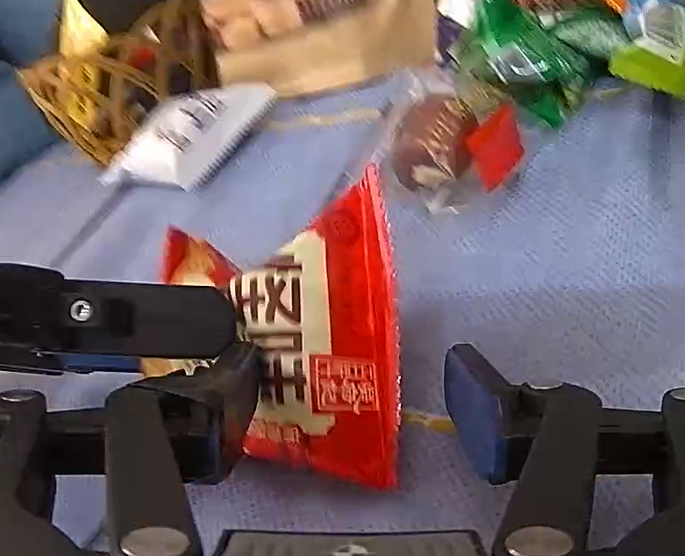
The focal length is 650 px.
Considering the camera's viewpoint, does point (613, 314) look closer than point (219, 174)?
Yes

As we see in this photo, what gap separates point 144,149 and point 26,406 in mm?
272

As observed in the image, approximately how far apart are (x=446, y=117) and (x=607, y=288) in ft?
0.284

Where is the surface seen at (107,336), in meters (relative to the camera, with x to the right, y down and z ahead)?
(-0.055, 0.015, 0.147)

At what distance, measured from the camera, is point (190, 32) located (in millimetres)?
389

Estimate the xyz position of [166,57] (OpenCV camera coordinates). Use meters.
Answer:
(-0.110, -0.135, 0.379)

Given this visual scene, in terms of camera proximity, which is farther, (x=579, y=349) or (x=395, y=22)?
(x=395, y=22)

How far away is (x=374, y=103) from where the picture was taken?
0.314m

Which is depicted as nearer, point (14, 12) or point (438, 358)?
point (438, 358)

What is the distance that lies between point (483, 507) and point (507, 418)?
55 mm

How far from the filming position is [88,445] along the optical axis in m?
0.086

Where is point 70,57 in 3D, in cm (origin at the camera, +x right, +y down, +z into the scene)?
(-16.5, -12.9, 35.5)

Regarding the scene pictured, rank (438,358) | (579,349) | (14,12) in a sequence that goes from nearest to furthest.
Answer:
(579,349) < (438,358) < (14,12)

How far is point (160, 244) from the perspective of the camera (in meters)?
0.299

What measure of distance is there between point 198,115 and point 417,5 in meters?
0.128

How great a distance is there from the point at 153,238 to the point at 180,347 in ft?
0.535

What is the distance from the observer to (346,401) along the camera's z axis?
0.137m

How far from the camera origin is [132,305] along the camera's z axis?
150mm

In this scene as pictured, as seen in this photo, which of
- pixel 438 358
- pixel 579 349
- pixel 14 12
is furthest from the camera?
pixel 14 12

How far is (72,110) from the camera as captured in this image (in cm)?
39.4

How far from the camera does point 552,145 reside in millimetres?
226

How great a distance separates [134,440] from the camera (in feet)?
0.263
